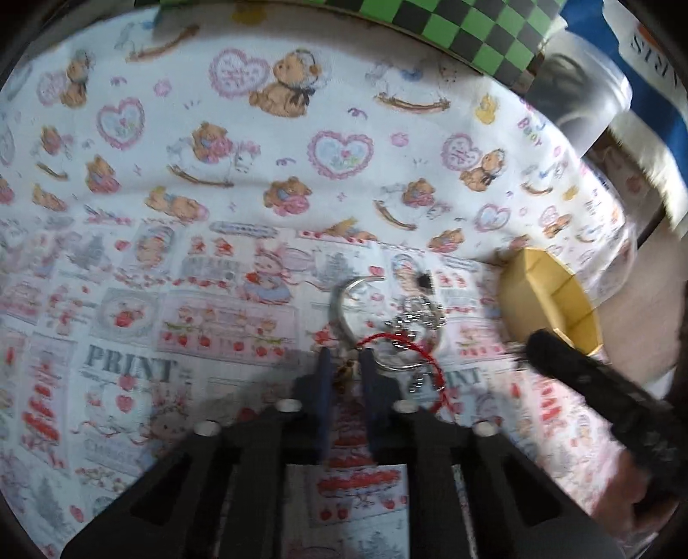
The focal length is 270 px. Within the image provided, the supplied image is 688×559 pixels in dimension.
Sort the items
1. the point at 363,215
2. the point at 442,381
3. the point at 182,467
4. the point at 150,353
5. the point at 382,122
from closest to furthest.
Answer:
the point at 182,467
the point at 150,353
the point at 382,122
the point at 442,381
the point at 363,215

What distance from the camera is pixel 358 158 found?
0.137 m

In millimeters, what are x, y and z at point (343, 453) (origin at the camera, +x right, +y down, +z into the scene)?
(1, 76, 103)

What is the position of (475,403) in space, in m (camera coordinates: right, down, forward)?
(0.083, 0.073, 0.137)

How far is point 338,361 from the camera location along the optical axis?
13.2 cm

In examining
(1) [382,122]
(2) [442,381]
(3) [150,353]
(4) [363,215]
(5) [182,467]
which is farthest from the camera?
(4) [363,215]

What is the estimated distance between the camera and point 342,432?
0.109 meters

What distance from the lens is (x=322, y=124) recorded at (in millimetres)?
116

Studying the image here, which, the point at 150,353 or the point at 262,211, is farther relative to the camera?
the point at 262,211

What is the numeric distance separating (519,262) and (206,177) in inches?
9.96

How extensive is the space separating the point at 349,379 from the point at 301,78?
14.9 centimetres

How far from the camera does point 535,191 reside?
0.526 feet

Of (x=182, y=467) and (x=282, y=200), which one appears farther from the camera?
(x=282, y=200)

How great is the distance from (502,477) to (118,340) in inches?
6.26

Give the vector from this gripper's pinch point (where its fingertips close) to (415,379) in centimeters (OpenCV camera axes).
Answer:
(4.1, 1.7, 0.7)

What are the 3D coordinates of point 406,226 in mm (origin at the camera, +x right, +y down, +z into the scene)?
(48, -44, 187)

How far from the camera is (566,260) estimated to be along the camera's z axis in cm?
24.3

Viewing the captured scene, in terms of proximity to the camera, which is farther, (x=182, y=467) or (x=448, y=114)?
(x=448, y=114)

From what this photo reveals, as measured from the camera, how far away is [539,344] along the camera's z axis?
0.341 ft

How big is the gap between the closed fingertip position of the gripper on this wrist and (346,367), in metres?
0.007

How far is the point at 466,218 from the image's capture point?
0.593 feet

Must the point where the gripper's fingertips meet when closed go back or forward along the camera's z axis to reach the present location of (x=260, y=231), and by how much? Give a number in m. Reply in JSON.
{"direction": "forward", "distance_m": 0.032}

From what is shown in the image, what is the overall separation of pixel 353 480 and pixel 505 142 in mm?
207

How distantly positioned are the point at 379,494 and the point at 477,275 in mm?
188

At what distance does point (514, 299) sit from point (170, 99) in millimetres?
269

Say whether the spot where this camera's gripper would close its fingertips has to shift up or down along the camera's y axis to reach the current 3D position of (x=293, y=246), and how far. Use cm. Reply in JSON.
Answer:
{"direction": "up", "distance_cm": 6.1}

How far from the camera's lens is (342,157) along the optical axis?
136 mm
